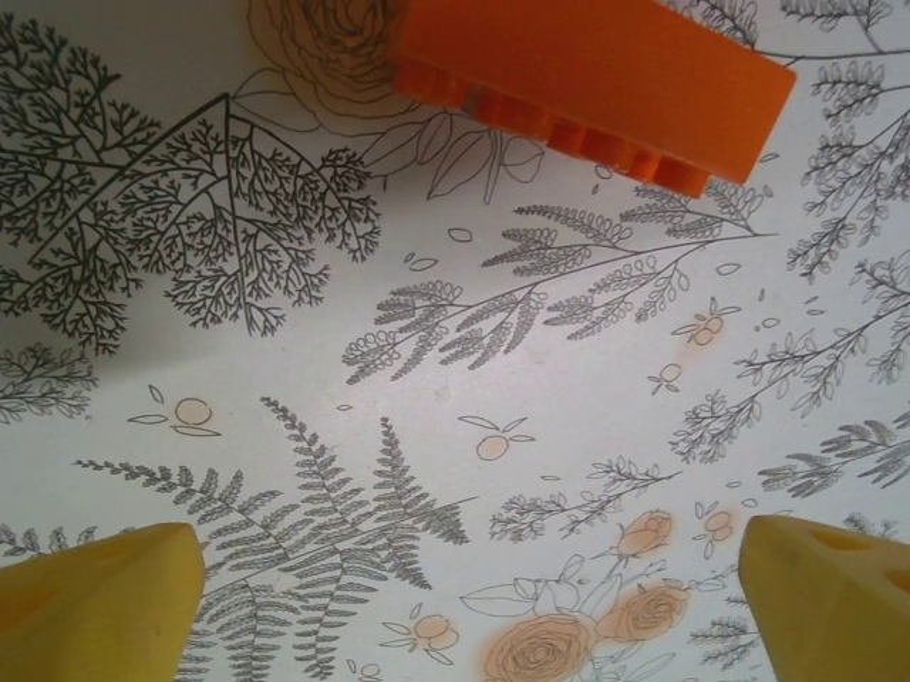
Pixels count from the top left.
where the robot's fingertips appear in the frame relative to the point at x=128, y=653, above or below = above
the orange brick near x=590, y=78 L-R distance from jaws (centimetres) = 1.8 right
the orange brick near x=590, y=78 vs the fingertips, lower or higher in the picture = higher
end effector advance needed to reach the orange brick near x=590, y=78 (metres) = 0.024
